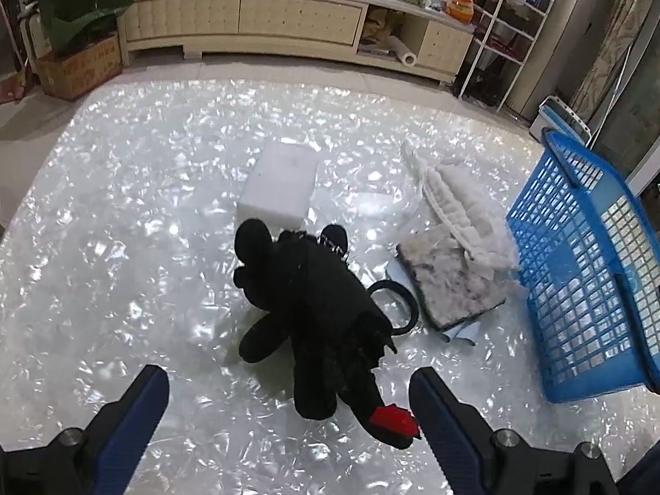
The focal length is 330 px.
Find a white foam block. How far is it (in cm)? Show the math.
Location: (279, 185)
Edges: (247, 179), (313, 190)
Size in pixels = √((313 - 247)² + (190 - 179)²) = 67 px
True size ≈ 6.1 cm
Depth = focal length · true size / size in pixels = 330 · 6.1 / 67 = 30.0 cm
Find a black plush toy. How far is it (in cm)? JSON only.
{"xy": [297, 278], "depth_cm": 20.5}
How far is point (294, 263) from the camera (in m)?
0.21
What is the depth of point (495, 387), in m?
0.24
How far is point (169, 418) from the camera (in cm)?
20.3
